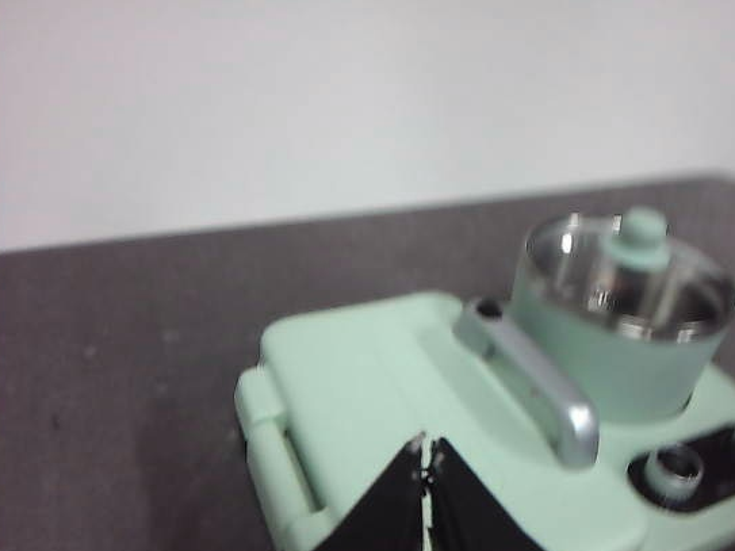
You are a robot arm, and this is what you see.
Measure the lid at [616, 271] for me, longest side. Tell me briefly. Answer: Approximately 6.0 inches.
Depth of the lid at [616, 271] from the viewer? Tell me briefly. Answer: Approximately 17.5 inches.
